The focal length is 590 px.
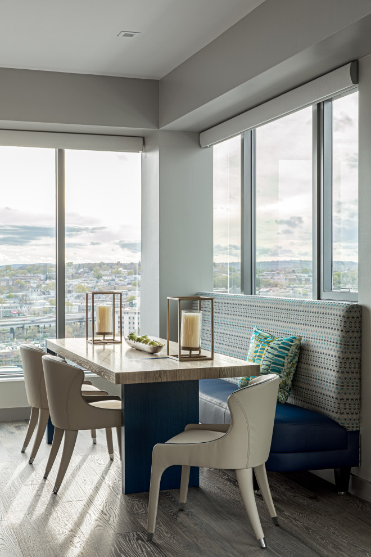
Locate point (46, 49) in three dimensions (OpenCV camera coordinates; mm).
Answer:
(-1006, -1659, 4293)

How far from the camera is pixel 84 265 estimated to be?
17.6 feet

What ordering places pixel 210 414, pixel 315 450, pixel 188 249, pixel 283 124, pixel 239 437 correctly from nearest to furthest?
pixel 239 437, pixel 315 450, pixel 210 414, pixel 283 124, pixel 188 249

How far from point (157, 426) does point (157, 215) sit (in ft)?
7.55

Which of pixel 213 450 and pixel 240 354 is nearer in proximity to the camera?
pixel 213 450

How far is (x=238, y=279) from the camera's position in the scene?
5.00 metres

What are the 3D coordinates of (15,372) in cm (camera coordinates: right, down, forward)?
(-148, 82, 515)

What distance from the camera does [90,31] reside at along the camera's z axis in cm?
399

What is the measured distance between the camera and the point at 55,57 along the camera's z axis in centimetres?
446

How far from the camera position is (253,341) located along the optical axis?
374cm

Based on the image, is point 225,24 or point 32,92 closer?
point 225,24

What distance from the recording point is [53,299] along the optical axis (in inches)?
208

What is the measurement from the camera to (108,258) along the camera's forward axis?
5.45m

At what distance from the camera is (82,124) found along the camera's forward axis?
4.84 meters

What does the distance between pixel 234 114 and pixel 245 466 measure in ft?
9.39

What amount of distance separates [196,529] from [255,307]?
1692 millimetres

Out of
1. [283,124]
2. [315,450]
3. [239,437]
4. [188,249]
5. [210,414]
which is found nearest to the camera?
[239,437]

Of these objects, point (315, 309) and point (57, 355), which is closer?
point (315, 309)

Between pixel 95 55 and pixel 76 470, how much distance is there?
2.96 metres

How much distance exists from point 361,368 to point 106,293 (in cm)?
165

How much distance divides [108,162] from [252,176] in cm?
141

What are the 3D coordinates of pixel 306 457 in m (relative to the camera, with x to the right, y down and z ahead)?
(0.63, 0.94, 3.10)

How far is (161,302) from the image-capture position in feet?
16.5
